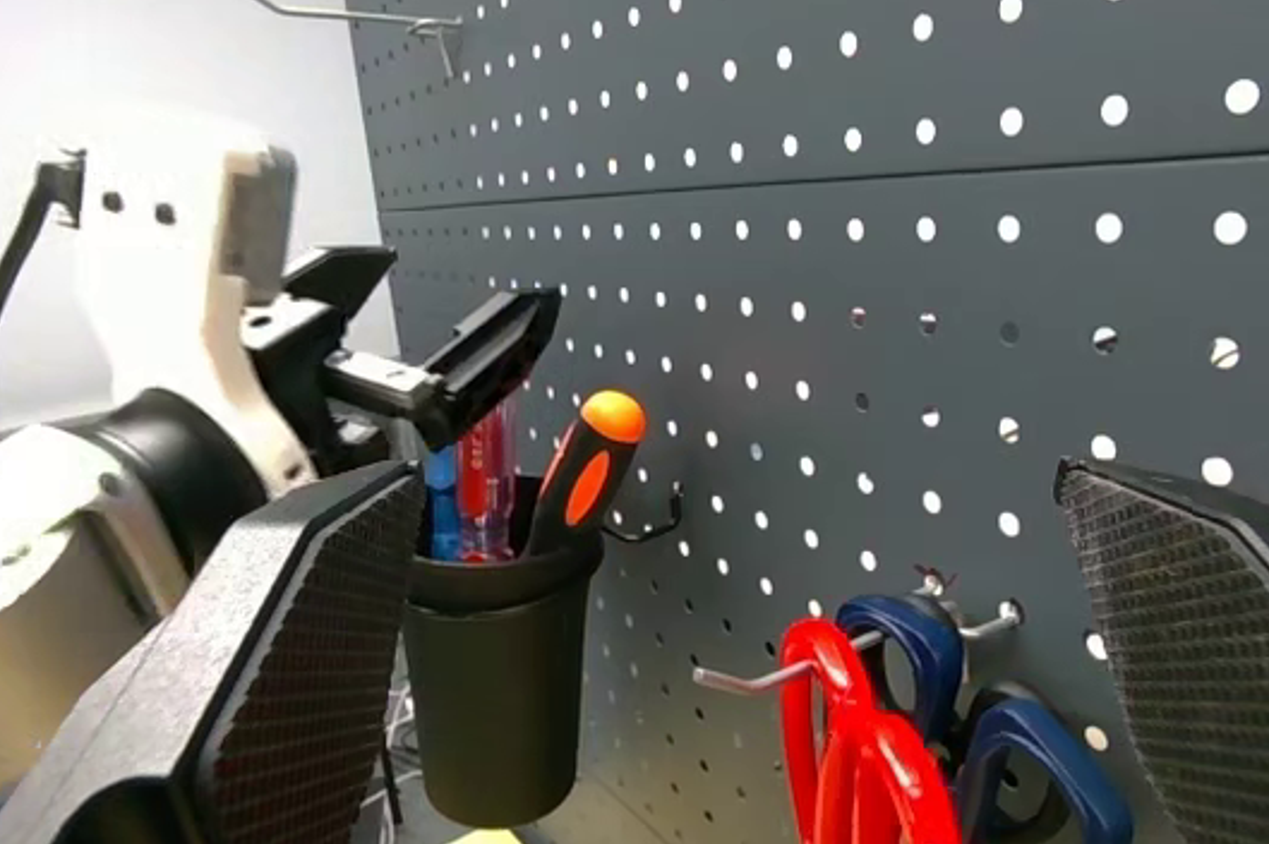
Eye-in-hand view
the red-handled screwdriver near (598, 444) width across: 24 mm
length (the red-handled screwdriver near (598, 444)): 62 mm
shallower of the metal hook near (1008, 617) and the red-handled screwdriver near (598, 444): the metal hook
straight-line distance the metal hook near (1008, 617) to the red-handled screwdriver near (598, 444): 144 mm
